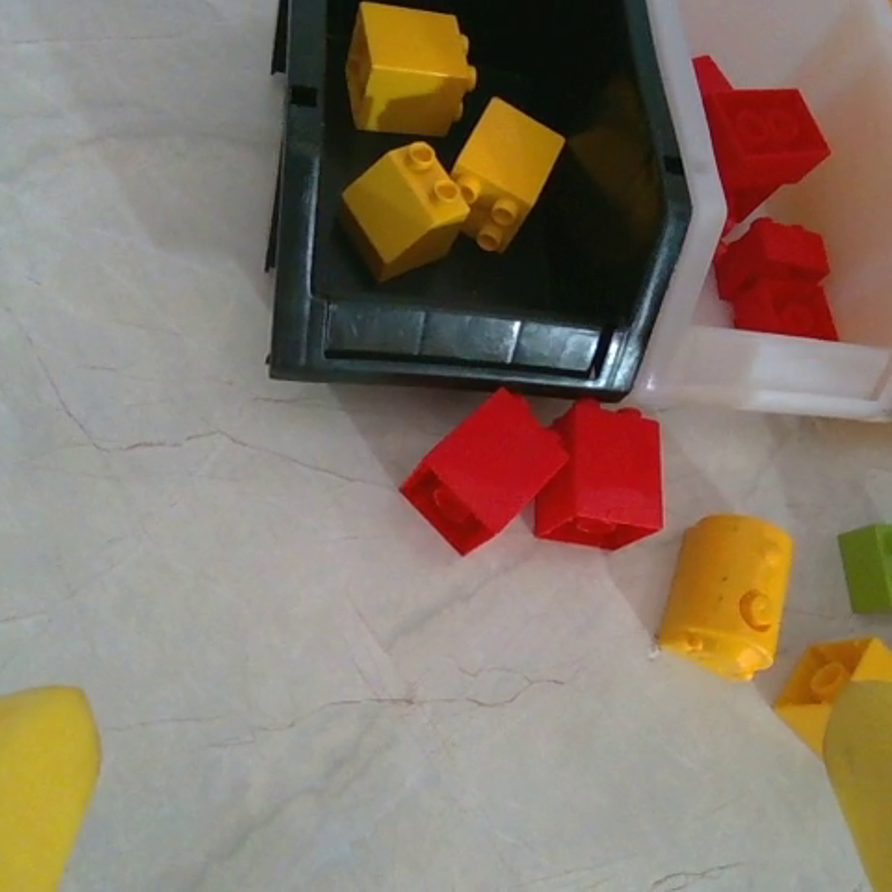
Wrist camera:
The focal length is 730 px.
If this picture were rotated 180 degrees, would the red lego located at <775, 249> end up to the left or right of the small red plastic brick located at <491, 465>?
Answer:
left
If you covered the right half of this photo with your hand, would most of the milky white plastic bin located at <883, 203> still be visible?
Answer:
no
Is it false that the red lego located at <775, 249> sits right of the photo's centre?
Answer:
no
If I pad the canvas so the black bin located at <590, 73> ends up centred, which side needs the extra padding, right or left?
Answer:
right
